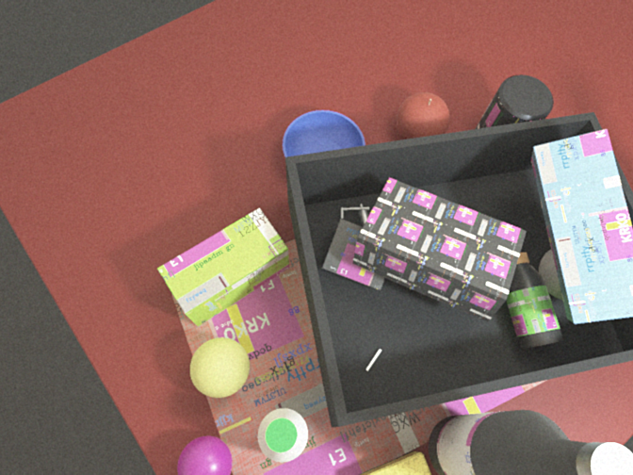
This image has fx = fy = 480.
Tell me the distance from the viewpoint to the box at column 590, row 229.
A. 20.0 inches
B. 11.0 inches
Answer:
A
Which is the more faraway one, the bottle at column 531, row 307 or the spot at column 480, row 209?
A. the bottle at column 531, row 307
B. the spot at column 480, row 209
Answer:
B
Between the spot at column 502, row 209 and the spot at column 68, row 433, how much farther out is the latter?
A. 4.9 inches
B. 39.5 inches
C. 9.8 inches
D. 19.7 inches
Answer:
D
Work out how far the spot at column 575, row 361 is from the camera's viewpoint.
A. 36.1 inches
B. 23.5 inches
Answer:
B
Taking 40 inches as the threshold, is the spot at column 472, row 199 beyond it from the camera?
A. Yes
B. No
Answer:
B
